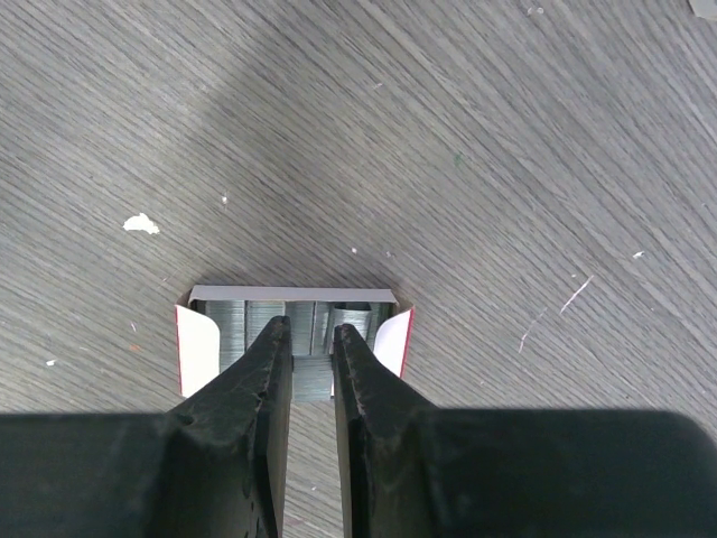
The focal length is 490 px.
**Question:** Please report the distance between the lens and point (x=326, y=33). A rough figure will do.
**Answer:** approx. 132 millimetres

**Question:** Please report the distance between the lens and point (x=469, y=53). A rough figure will do.
**Answer:** approx. 141 millimetres

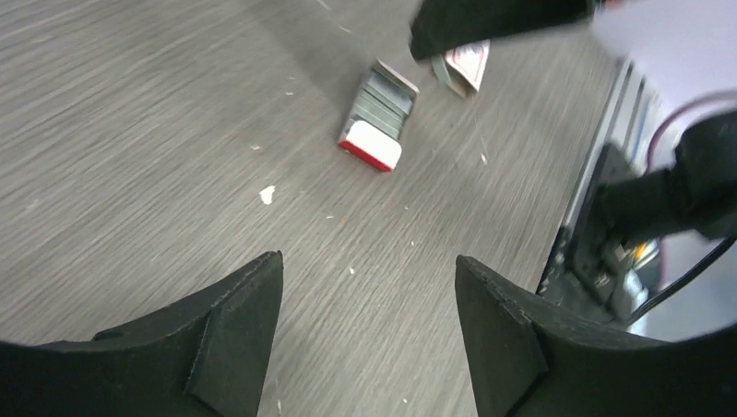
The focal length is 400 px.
**Question:** Please report the distance between the lens and point (x=549, y=404). A rough figure will do.
**Answer:** approx. 70 millimetres

**Question:** Please report the distance between the lens and point (x=347, y=403). A rough figure will do.
**Answer:** approx. 201 millimetres

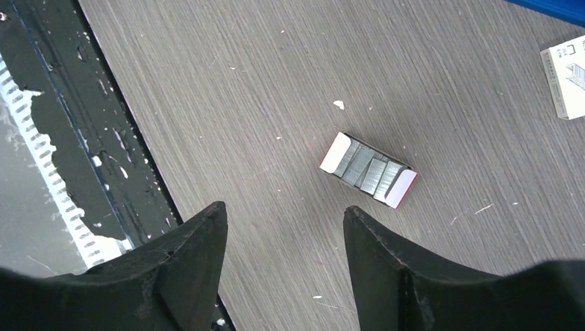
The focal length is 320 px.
**Question:** Please report the distance between the lens and point (x=316, y=161). A rough figure will do.
**Answer:** approx. 297 millimetres

**Question:** Please report the distance between the lens and point (x=340, y=289). A rough figure will do.
**Answer:** approx. 306 millimetres

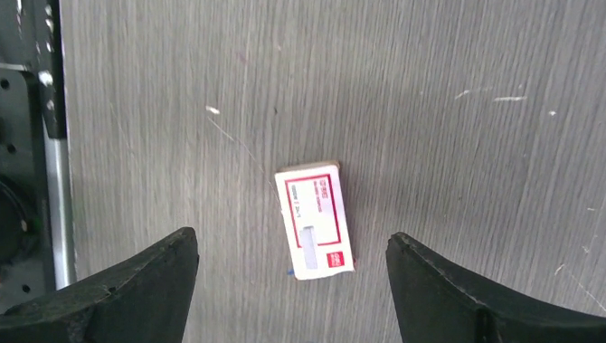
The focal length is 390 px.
**Question:** Please report the distance between the lens and point (x=317, y=23). A rough figure will do.
**Answer:** approx. 222 millimetres

**Question:** Please report the distance between the lens and point (x=369, y=243). A rough figure will do.
**Answer:** approx. 246 millimetres

